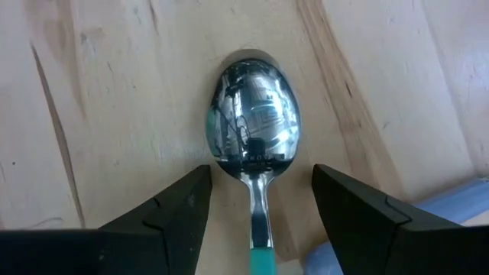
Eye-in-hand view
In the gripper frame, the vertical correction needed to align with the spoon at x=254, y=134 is 2.5 centimetres up.
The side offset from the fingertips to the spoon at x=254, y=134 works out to 0.6 centimetres to the left.
